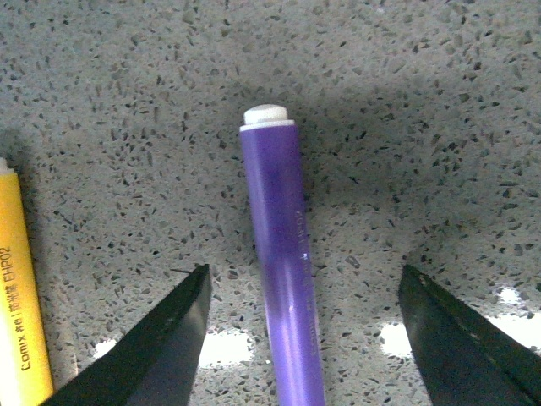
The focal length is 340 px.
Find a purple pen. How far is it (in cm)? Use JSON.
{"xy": [269, 135], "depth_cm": 9.0}
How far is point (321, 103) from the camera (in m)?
0.097
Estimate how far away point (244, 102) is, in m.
0.100
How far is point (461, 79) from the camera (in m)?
0.091
